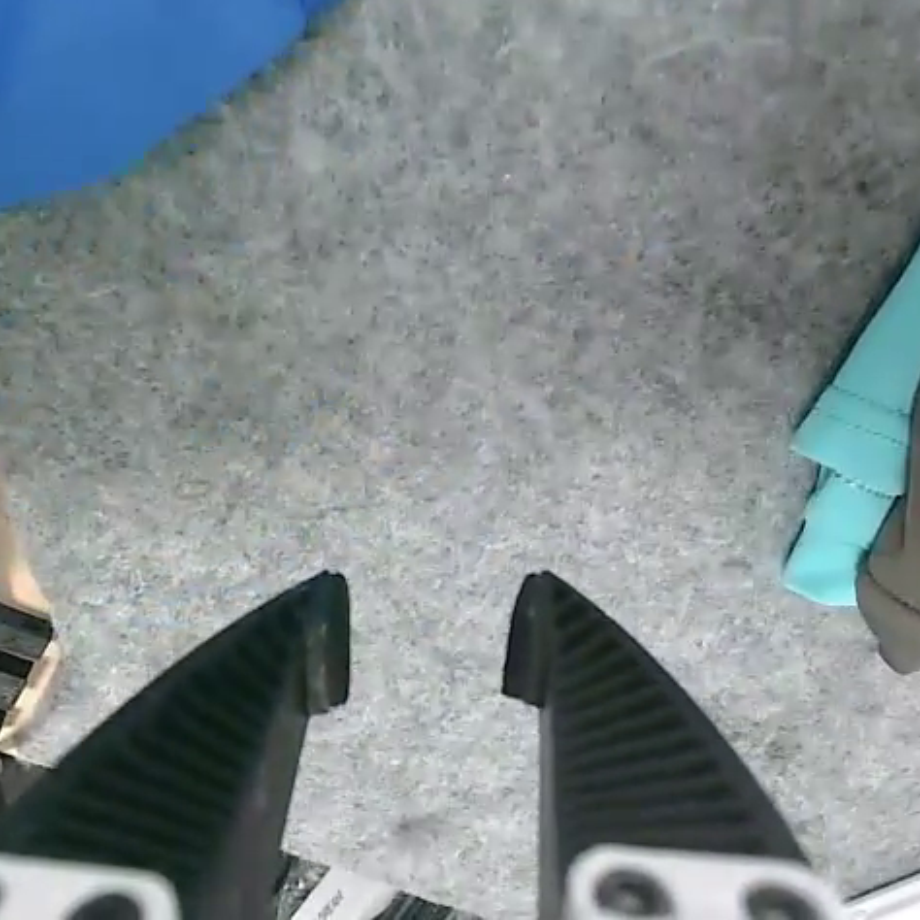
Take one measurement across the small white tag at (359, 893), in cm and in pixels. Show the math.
True size ~ 2.6 cm
Edge pixels: (311, 893), (394, 893)
Size in the image = 394 - 311 = 83 px
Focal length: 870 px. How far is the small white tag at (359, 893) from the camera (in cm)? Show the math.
Depth = focal length * true size / size in the image = 870 * 2.6 / 83 = 27.3 cm
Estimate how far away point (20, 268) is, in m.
0.175
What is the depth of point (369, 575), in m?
0.221
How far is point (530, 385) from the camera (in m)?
0.207
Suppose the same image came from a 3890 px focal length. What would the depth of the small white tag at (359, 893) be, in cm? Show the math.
Depth = focal length * true size / size in the image = 3890 * 2.6 / 83 = 121.9 cm
